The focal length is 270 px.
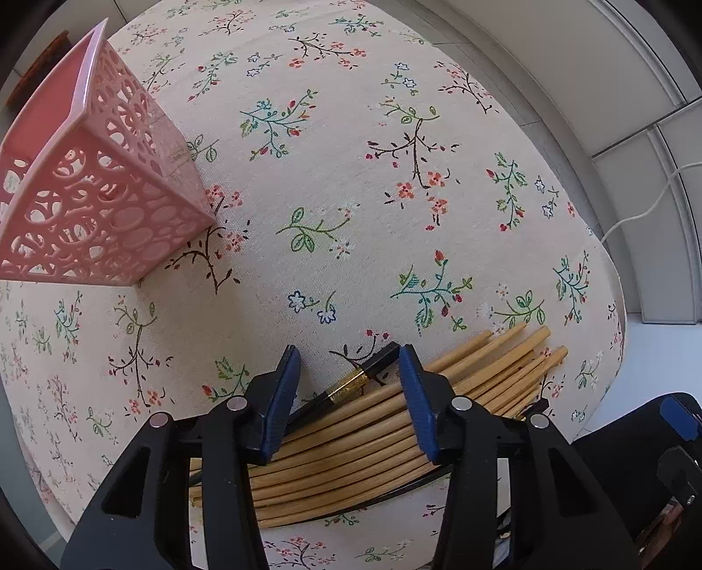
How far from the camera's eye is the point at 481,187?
138mm

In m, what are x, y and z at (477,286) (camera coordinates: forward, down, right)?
(0.135, 0.000, 0.068)

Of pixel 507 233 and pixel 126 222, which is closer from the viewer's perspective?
pixel 126 222

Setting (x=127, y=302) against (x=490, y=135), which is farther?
(x=490, y=135)

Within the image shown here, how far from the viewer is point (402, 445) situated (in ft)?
0.401

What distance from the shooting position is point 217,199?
0.411ft

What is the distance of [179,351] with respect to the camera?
119 millimetres

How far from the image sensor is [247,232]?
0.412 feet

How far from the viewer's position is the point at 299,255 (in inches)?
5.01

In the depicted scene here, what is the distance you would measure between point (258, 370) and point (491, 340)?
124 mm

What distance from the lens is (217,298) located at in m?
0.123

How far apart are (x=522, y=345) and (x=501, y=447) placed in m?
0.091

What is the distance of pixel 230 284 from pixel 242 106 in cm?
10.9

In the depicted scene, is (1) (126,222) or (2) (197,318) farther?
(2) (197,318)

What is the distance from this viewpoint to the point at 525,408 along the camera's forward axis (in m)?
0.133

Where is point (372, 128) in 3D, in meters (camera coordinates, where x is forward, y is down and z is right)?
(0.135, -0.090, 0.012)

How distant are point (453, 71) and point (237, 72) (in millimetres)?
156
